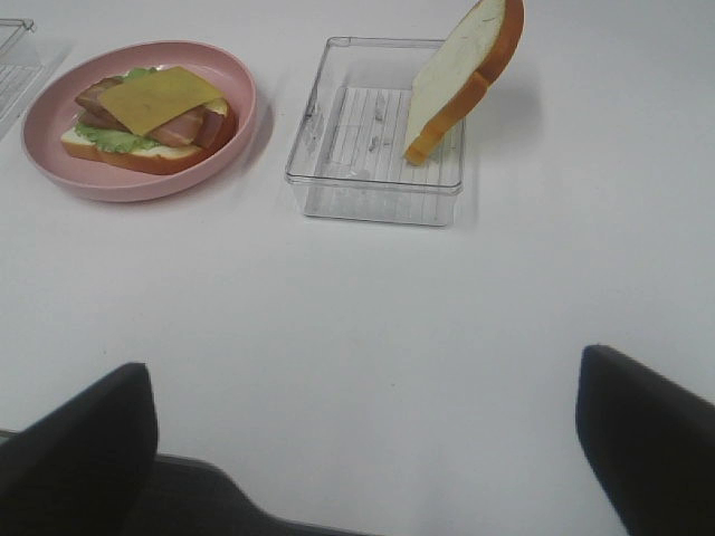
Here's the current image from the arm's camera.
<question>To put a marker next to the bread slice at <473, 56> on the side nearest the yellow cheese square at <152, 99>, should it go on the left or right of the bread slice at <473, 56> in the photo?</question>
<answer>Left</answer>
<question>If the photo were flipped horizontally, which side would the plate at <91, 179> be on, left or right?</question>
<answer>Right</answer>
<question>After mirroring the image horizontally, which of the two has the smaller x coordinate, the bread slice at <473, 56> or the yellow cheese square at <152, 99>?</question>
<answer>The bread slice</answer>
